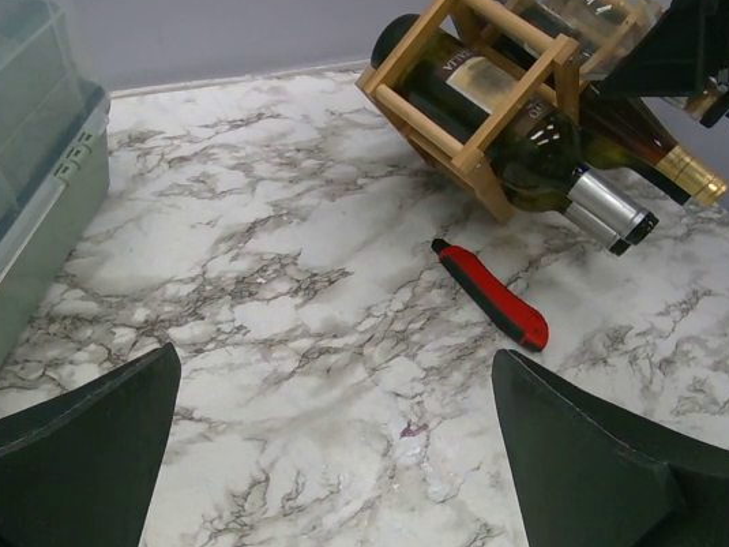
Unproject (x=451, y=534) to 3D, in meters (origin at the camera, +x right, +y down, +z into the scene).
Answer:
(0.067, 0.201, 0.404)

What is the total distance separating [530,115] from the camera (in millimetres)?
438

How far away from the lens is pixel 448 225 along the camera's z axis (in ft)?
2.01

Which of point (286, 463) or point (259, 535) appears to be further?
point (286, 463)

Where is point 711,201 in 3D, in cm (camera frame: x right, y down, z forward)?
(33.4, -6.9, 51.5)

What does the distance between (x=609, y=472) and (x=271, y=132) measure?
61.9 cm

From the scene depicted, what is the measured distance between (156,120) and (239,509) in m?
0.45

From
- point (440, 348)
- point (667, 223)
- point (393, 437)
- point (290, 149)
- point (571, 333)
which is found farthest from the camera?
point (667, 223)

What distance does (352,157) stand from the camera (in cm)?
64.9

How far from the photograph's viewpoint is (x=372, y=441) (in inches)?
17.20

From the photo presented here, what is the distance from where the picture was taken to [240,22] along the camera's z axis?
664mm

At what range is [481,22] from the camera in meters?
0.51

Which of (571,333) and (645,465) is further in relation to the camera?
(571,333)

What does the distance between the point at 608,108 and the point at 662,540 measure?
0.55 meters

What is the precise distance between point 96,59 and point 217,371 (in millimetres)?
407

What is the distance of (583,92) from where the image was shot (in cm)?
54.4

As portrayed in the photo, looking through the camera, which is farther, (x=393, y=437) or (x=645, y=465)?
(x=393, y=437)

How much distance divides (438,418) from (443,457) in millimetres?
35

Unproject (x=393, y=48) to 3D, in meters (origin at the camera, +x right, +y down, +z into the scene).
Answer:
(0.026, -0.202, 0.488)

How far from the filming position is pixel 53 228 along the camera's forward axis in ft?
1.40

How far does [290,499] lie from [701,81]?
1.416ft

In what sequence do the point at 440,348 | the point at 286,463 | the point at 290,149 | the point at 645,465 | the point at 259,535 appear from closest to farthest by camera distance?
the point at 645,465 → the point at 259,535 → the point at 286,463 → the point at 440,348 → the point at 290,149

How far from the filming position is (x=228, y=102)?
26.24 inches
